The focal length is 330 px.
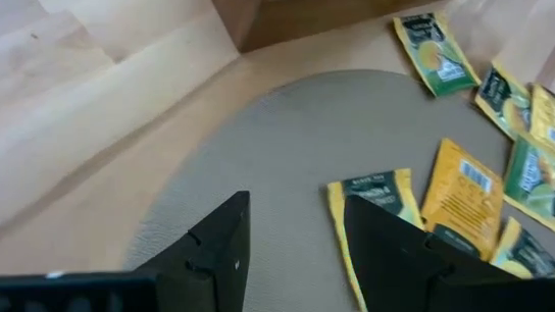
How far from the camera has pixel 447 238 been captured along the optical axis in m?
0.225

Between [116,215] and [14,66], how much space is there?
0.095 m

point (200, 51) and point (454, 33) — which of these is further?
point (454, 33)

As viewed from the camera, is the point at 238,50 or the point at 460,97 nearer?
the point at 238,50

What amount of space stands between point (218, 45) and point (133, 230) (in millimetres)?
124

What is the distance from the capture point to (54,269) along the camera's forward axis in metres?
0.149

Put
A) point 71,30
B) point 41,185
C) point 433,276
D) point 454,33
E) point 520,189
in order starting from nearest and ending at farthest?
1. point 433,276
2. point 41,185
3. point 71,30
4. point 520,189
5. point 454,33

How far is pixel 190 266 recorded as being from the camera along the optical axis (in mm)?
61

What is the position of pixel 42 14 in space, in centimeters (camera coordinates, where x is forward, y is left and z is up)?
(17.9, 13.1, 7.9)

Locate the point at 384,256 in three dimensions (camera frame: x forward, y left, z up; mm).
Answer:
(79, -25, -24)

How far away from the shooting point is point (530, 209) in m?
0.264

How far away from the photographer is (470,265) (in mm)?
64

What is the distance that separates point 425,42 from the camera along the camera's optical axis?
0.276m

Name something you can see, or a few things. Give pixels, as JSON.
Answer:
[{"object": "yellow sachet", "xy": [376, 197]}]

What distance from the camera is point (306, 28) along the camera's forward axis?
227 mm

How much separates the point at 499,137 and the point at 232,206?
0.273 m

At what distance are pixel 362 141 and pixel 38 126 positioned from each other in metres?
0.191

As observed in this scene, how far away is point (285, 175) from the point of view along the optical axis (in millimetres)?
201
